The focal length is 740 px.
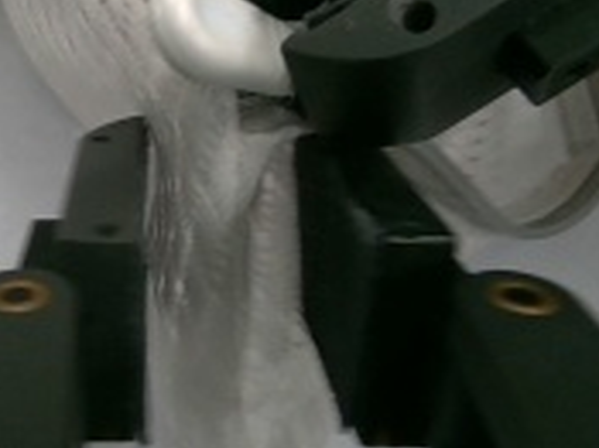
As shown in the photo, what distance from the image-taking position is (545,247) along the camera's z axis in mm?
214

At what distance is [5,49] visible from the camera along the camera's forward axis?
15.1cm

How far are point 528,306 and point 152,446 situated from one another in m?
0.09

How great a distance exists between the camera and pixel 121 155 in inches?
3.58

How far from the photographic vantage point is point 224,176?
94mm

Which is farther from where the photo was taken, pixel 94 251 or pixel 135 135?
pixel 135 135

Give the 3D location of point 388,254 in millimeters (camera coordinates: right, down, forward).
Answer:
(8, 3, 74)

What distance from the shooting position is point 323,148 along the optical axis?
0.299 ft

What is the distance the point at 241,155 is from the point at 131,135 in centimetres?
1.5

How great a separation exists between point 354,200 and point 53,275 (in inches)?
1.27

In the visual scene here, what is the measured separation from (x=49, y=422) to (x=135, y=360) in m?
0.02

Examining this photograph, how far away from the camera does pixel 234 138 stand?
0.309ft

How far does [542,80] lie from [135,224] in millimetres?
50

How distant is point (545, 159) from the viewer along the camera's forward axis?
222 mm

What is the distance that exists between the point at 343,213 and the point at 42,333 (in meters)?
0.04

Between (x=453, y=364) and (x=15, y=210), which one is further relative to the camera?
(x=15, y=210)

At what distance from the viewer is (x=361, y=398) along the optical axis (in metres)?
0.08

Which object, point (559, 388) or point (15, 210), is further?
point (15, 210)

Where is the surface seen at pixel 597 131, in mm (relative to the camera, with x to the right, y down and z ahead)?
(83, -27, 233)

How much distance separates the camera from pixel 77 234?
0.240ft

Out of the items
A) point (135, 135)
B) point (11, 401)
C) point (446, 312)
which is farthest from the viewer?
point (135, 135)

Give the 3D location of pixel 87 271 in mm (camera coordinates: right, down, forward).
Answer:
(-21, 5, 72)

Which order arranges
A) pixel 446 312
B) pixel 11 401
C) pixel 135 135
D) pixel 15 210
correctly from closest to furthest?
pixel 11 401 → pixel 446 312 → pixel 135 135 → pixel 15 210
